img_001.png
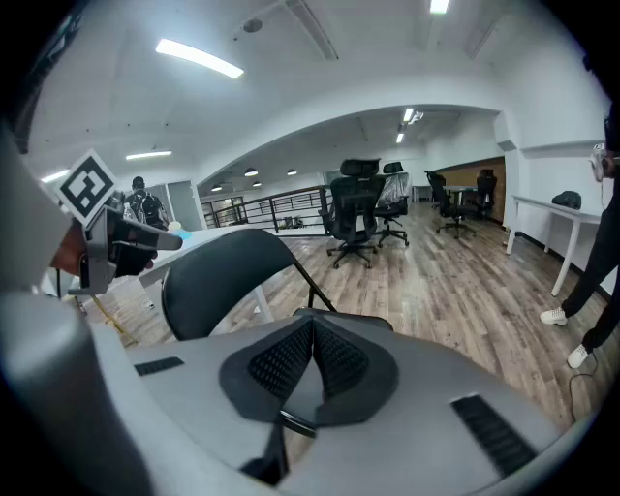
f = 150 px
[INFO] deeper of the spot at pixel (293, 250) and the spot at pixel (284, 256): the spot at pixel (293, 250)
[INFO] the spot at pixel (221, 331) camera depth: 99.4cm
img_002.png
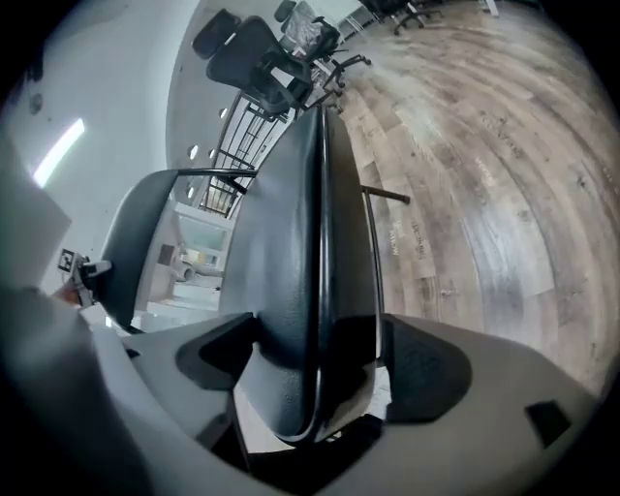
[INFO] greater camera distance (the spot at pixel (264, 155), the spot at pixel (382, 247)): the spot at pixel (264, 155)
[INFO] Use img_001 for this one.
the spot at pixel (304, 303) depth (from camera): 120.5cm
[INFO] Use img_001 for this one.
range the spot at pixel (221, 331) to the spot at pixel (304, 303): 75.0cm
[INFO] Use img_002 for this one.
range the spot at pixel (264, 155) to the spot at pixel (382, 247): 309.1cm
